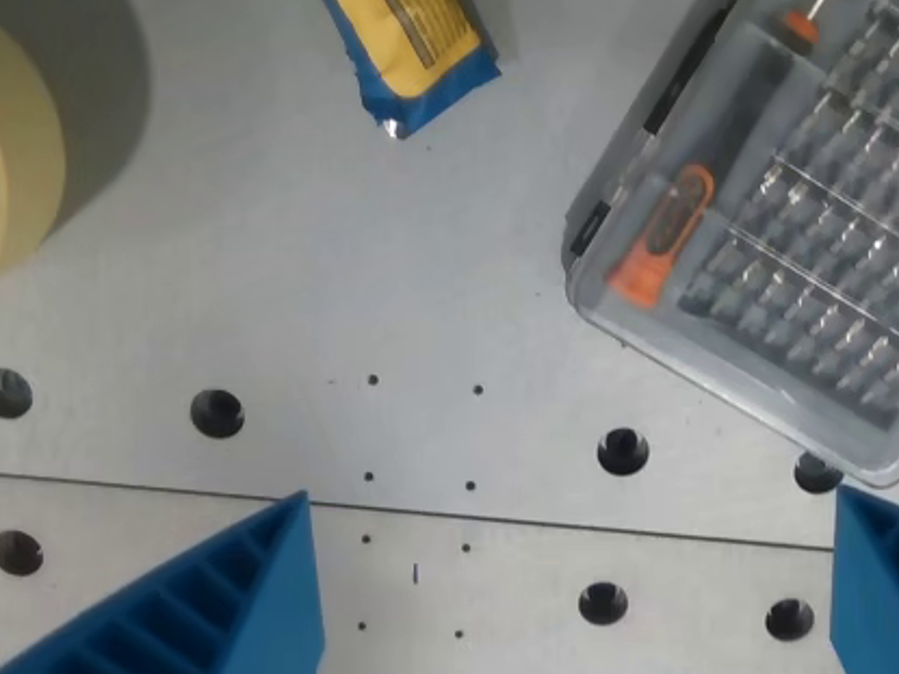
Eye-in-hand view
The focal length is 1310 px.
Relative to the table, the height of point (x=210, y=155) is 0 centimetres.
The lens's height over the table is 43 centimetres.
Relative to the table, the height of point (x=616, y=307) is 2 centimetres.
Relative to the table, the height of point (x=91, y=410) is 0 centimetres.
